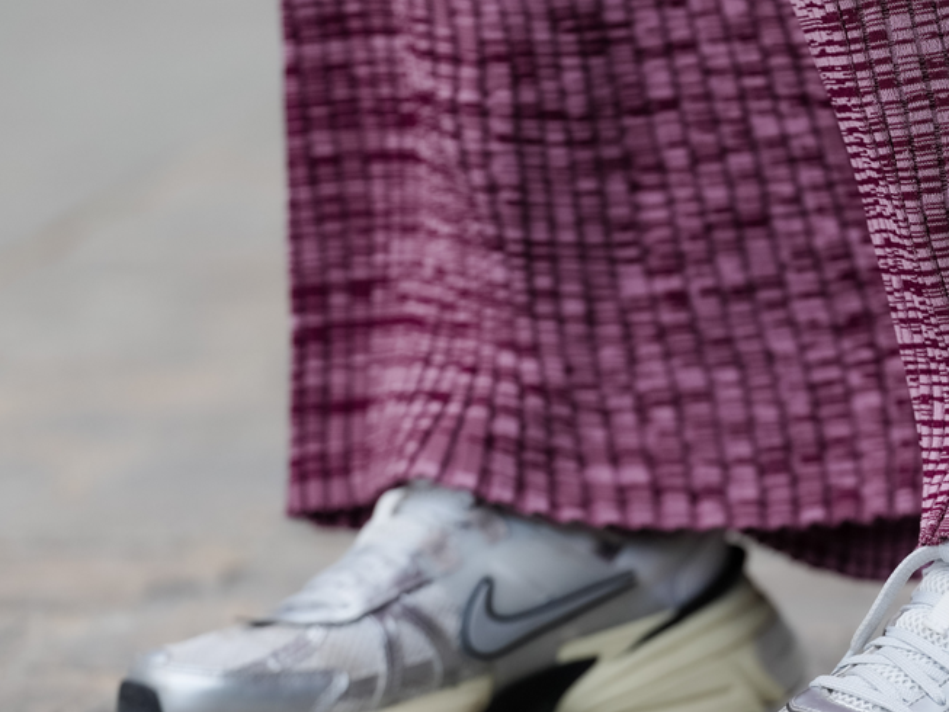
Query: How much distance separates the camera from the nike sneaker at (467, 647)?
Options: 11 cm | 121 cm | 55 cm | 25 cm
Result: 121 cm
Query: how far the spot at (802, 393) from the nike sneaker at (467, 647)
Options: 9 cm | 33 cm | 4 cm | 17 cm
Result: 17 cm
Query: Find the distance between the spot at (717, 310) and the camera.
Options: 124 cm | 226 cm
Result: 124 cm
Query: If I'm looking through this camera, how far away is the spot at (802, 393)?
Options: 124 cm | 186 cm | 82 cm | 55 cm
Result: 124 cm
